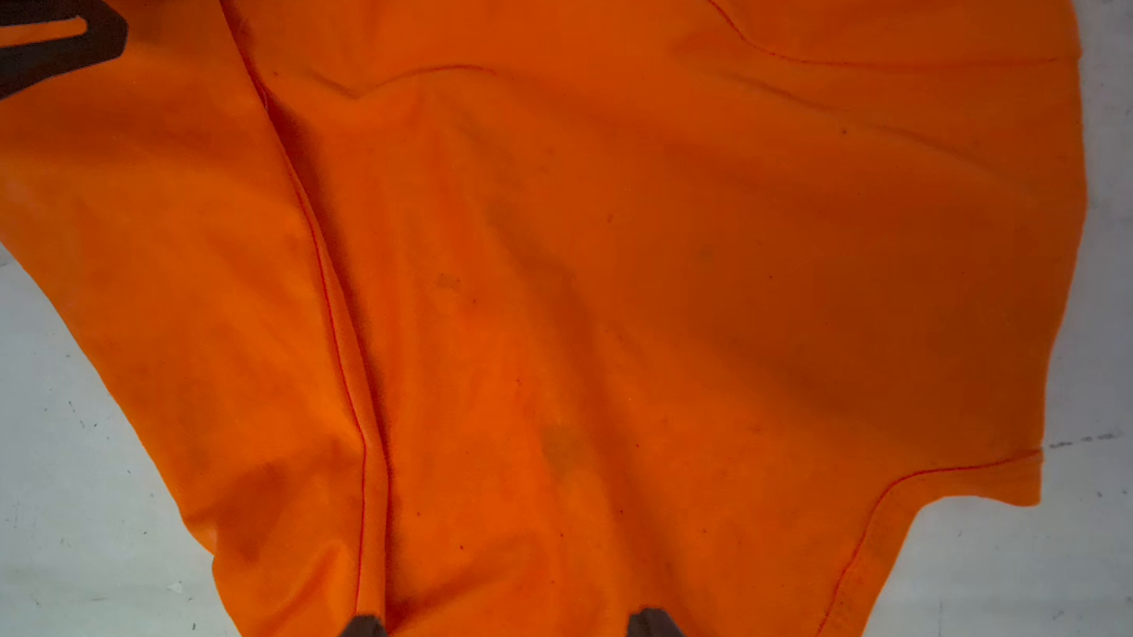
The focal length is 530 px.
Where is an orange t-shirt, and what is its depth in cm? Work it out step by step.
Pixel: (546, 244)
Opposite edges: (124, 409), (1066, 292)
Size in pixels = sqrt((1066 - 124)^2 + (409 - 292)^2) = 949 px
Actual size: about 39.2 cm
Distance = focal length * actual size / size in pixels = 530 * 39.2 / 949 = 21.9 cm
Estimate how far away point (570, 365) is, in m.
0.224
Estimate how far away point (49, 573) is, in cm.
28.7
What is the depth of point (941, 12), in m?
0.197
